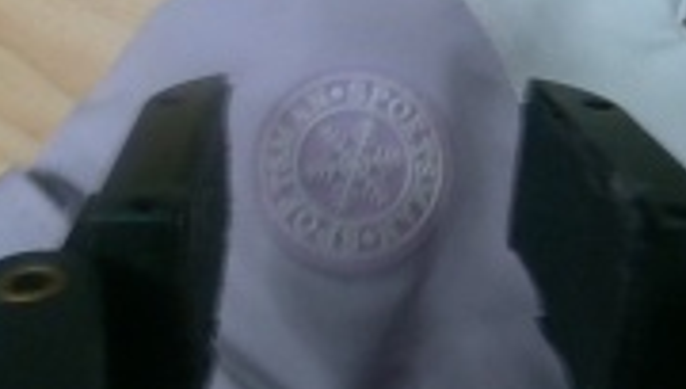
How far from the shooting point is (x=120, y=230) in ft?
0.227

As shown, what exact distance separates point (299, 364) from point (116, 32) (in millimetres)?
105

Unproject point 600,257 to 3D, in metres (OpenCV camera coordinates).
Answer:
(0.023, 0.005, 0.076)

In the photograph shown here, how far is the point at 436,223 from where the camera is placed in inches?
4.13

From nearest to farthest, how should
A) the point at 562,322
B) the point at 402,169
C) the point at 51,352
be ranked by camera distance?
the point at 51,352, the point at 562,322, the point at 402,169

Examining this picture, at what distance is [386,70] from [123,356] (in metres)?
0.055

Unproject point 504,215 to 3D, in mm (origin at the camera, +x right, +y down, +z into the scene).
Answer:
(21, 2, 111)

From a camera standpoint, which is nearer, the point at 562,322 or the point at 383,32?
the point at 562,322

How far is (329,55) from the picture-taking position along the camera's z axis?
0.370 ft

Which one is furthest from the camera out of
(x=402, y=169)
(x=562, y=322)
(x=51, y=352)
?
(x=402, y=169)

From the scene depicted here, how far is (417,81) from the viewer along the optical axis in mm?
110

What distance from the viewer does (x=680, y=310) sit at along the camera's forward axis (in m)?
0.072

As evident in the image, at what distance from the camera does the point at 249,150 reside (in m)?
0.111

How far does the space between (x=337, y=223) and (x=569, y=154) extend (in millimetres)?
32

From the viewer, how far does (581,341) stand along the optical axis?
0.262 ft

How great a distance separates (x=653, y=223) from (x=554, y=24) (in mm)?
59

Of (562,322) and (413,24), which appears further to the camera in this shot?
(413,24)

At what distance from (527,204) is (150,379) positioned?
1.76 inches

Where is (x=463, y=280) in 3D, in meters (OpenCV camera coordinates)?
(0.015, 0.010, 0.107)

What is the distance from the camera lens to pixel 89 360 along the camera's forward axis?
0.059 meters

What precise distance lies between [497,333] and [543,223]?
22 mm

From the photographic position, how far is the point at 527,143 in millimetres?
93
